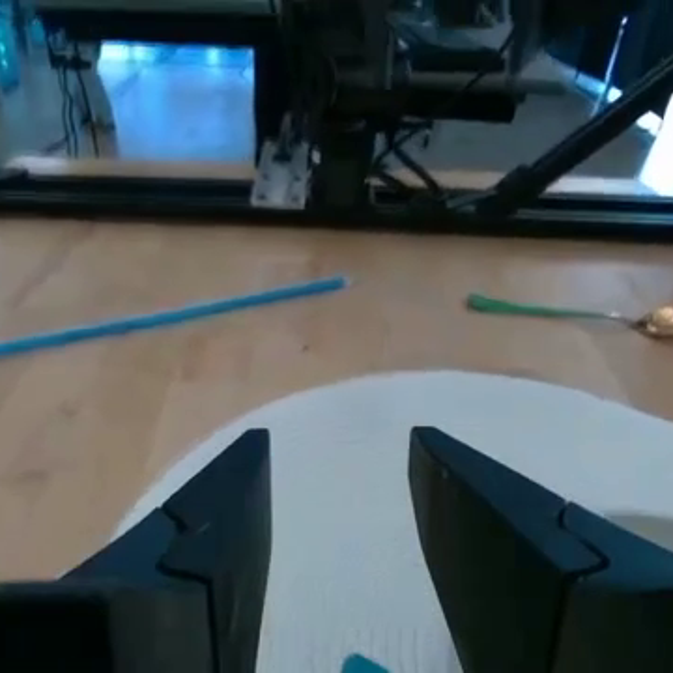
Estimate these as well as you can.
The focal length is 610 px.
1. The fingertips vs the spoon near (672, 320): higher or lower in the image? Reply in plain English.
In the image, the fingertips appear lower than the spoon near (672, 320).
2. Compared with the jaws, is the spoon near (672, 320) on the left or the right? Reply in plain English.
To grasp the spoon near (672, 320), the jaws have to slide right.
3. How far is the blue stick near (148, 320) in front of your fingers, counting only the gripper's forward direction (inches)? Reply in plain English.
The forward offset of the blue stick near (148, 320) from the gripper's fingertips along the approach axis is 12 in.
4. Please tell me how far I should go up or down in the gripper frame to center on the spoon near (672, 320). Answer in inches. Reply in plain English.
The up/down move of the end effector in its own frame that lines it up with the spoon near (672, 320) is 3 in down.
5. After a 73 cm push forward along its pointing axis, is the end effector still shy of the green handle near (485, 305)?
no
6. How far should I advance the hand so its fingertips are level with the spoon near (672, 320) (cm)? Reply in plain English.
The spoon near (672, 320) lies ahead of the gripper tips, along the gripper axis, by 30 cm.
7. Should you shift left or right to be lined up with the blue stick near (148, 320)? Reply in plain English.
Relative to my fingers, the blue stick near (148, 320) is on my left.
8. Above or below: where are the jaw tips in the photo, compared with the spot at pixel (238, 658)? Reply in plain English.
The jaw tips appear above the spot at pixel (238, 658) in the photo.
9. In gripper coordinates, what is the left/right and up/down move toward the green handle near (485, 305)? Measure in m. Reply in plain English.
The in-plane displacement from the gripper axis to the green handle near (485, 305) amounts to 0.14 m right and 0.07 m down.
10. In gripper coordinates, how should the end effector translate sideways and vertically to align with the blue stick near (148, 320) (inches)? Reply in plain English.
To line the gripper up with the blue stick near (148, 320) in its own frame, it should move 4 in left and 3 in down.
